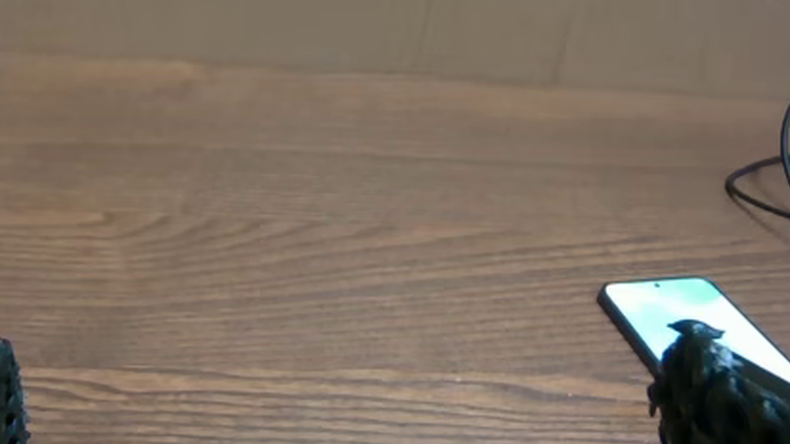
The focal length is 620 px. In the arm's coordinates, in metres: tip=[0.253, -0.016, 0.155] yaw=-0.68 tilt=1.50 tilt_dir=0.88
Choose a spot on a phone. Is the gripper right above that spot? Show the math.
Phone: at (647, 305)
Going straight down, the gripper lands: below the image
Error right in the image ~ 0.203 m
Error up in the image ~ 0.198 m
Image right, in the arm's axes = (cos(yaw), sin(yaw)) = (cos(-0.68), sin(-0.68)) = (0.778, -0.629)
Image up, in the arm's axes = (-sin(yaw), cos(yaw)) = (0.629, 0.778)
Move = error right * image right + error up * image up = 0.203 * (0.778, -0.629) + 0.198 * (0.629, 0.778) = (0.282, 0.026) m
Goal = tip + move = (0.253, -0.016) + (0.282, 0.026) = (0.535, 0.010) m
Distance to move = sqrt(0.282**2 + 0.026**2) = 0.283 m
Lined up (within 0.02 m)? 0.283 >= 0.02, so no
